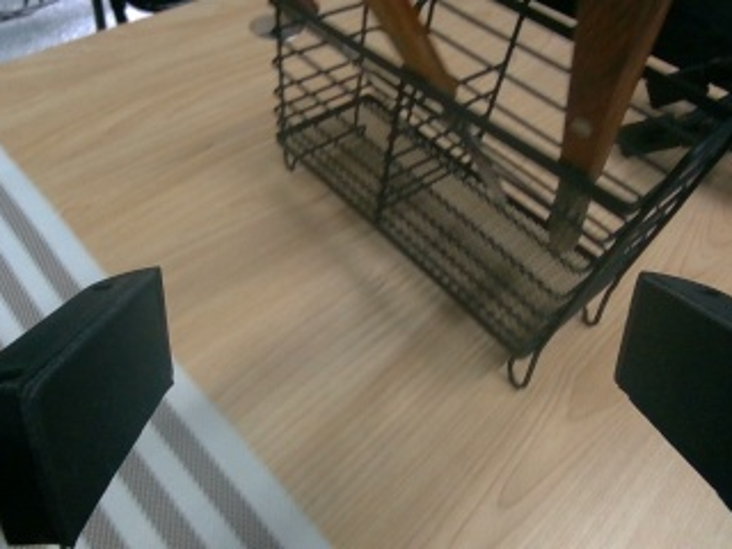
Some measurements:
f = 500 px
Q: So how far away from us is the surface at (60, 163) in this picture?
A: approximately 32.1 cm
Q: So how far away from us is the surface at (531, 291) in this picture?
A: approximately 29.0 cm
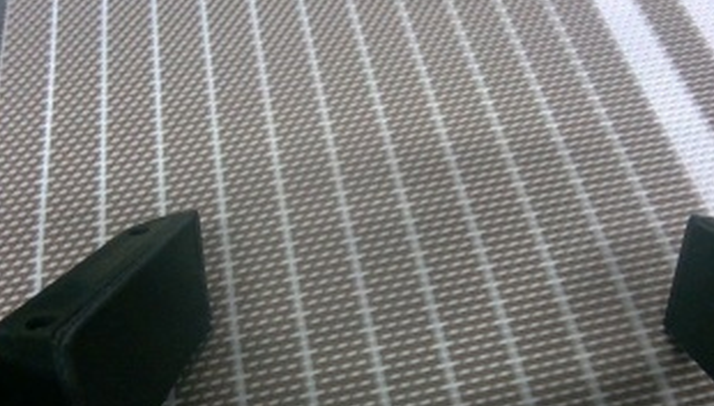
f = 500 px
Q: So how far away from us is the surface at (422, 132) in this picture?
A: approximately 11.6 cm
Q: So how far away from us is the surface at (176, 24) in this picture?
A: approximately 13.6 cm
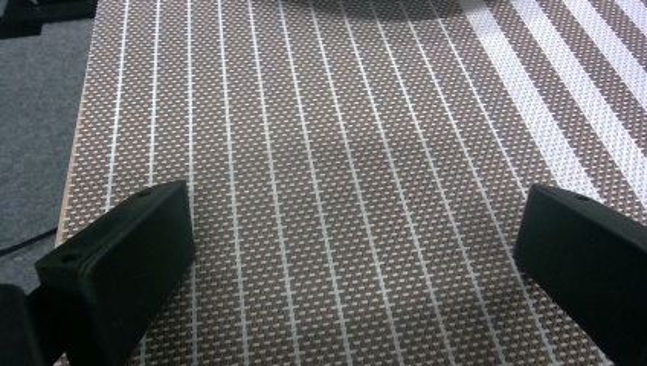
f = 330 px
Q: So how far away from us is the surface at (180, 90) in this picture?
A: approximately 12.1 cm
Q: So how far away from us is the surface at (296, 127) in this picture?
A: approximately 11.4 cm
